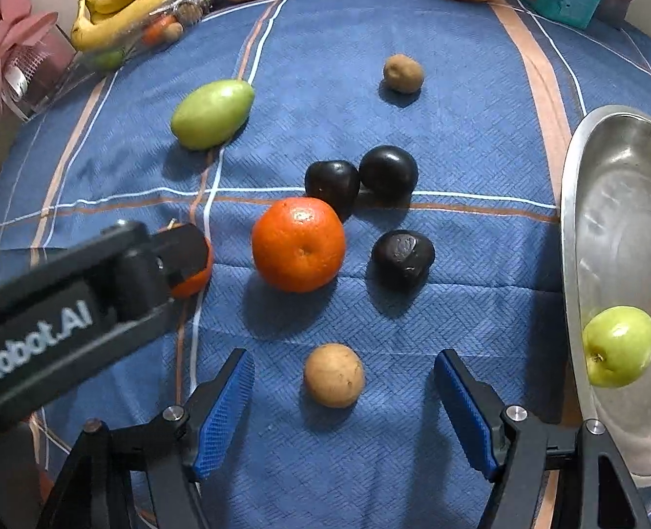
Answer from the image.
The actual distance between the spot at pixel (456, 479) and the spot at pixel (325, 433) is close to 6.9 cm.
The range from the camera to the spot at pixel (350, 432) is 11.9 cm.
The camera is separated from the spot at pixel (231, 396) by 9.1 cm.
The vector from the spot at pixel (500, 77) to the spot at pixel (350, 432) has a length of 22.3 cm.
